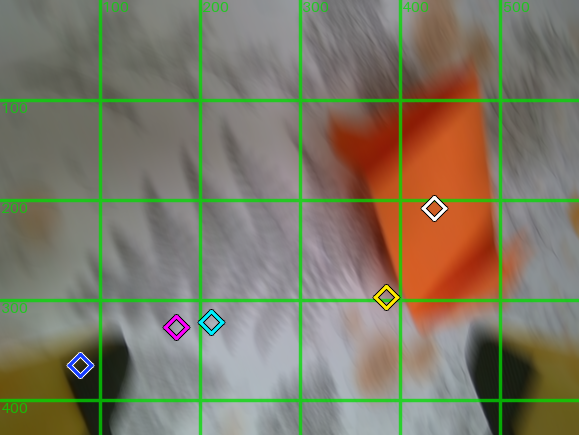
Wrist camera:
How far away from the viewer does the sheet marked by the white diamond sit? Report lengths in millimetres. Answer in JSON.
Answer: {"result_mm": 167}
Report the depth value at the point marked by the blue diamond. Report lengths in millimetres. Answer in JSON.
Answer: {"result_mm": 75}
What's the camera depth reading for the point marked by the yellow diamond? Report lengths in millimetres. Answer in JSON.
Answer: {"result_mm": 207}
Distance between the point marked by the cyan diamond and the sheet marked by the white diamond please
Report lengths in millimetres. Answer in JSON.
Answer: {"result_mm": 114}
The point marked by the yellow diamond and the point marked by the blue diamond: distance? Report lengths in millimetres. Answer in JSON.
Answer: {"result_mm": 167}
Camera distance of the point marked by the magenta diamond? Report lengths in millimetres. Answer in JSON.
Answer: {"result_mm": 142}
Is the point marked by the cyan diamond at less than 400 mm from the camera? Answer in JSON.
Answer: {"result": true}
